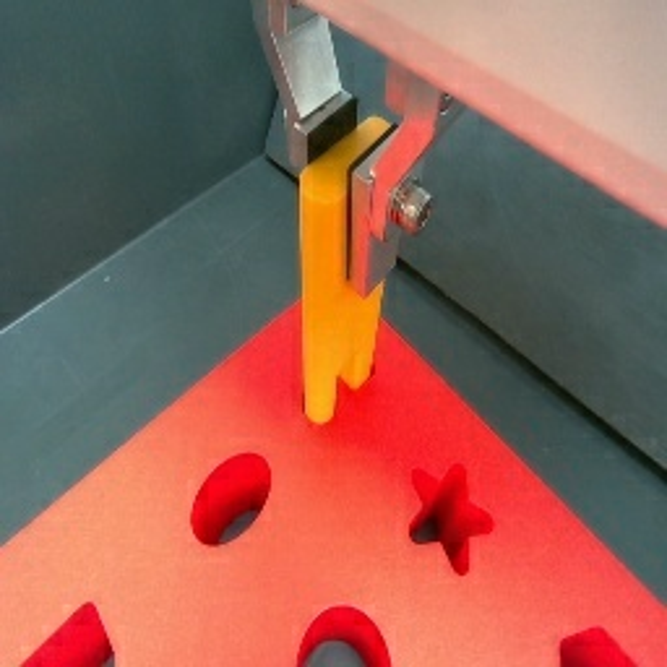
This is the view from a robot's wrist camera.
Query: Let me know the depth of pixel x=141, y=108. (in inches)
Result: 11.8 in.
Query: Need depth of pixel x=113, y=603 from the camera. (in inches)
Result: It's roughly 5.7 in from the lens.
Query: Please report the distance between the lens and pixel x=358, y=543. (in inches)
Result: Roughly 6.3 in from the viewpoint.
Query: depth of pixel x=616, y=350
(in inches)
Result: 9.9 in.
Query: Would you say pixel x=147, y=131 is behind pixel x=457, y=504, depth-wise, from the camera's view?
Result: yes
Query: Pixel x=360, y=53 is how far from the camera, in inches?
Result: Approximately 13.0 in.
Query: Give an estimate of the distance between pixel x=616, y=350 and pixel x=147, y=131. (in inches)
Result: They're about 13.6 in apart.
